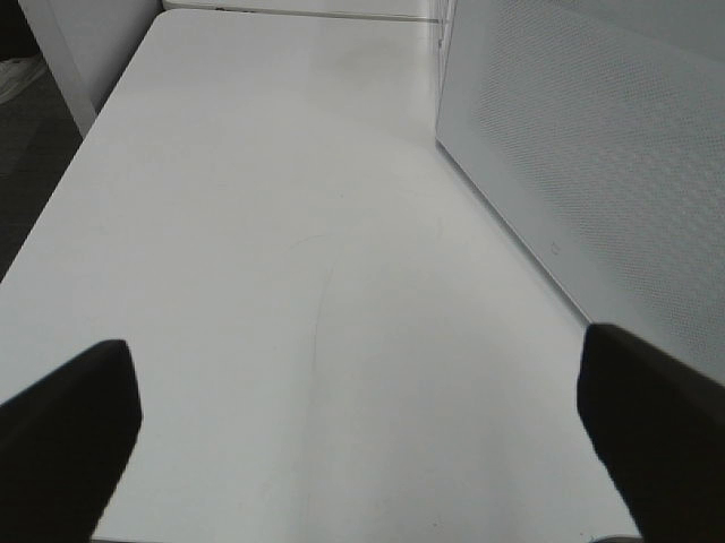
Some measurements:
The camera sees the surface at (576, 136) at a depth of 370 millimeters.
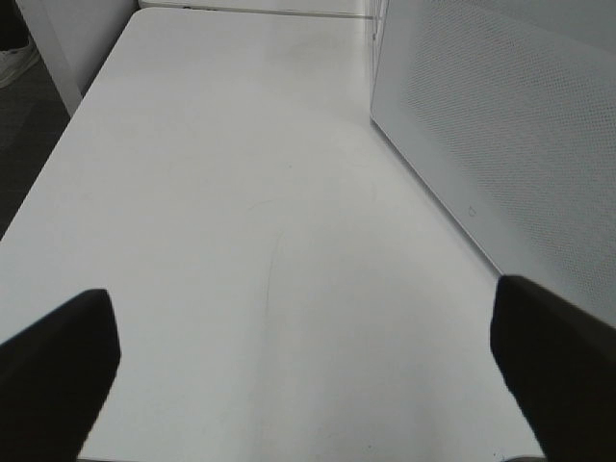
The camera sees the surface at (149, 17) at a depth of 695 millimeters.
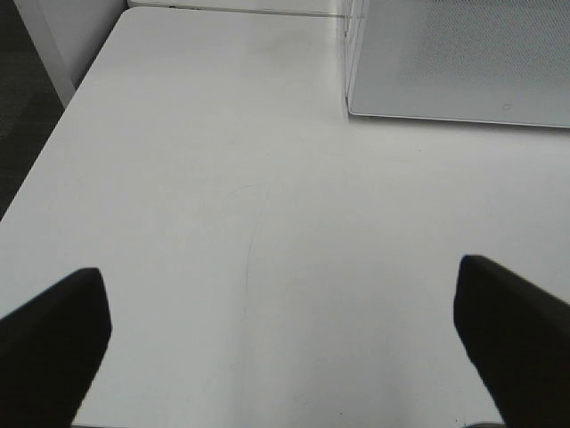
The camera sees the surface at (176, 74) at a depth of 603 millimeters.
